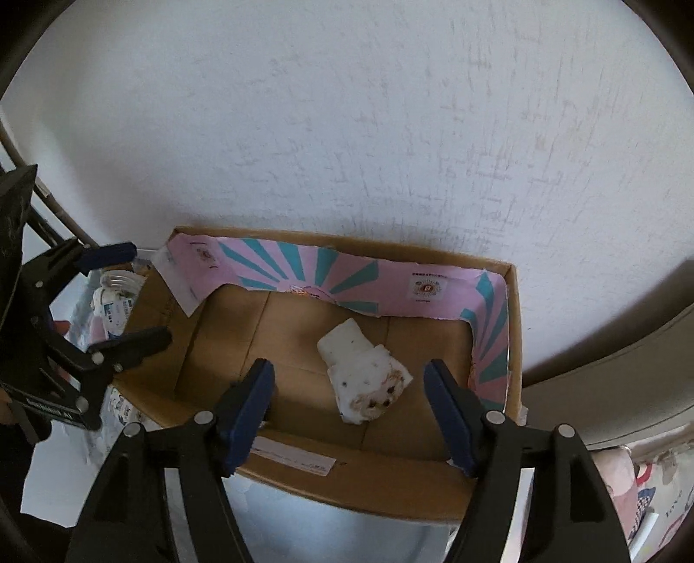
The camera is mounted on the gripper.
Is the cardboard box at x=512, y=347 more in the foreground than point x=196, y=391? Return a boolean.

True

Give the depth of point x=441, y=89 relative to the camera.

0.096 metres.

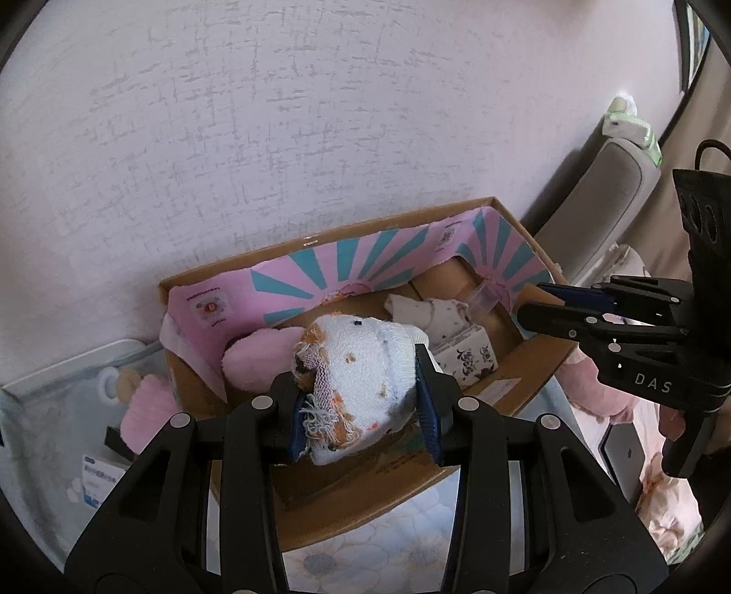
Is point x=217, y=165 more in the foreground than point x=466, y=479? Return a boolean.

False

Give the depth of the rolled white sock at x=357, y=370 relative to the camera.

0.097 metres.

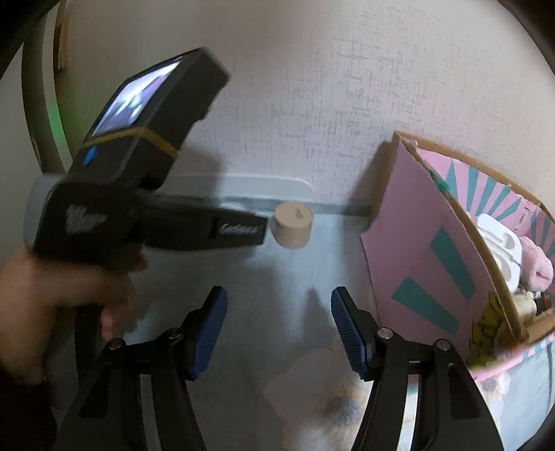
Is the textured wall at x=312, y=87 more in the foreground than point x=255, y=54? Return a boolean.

False

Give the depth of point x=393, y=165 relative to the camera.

0.145 metres.

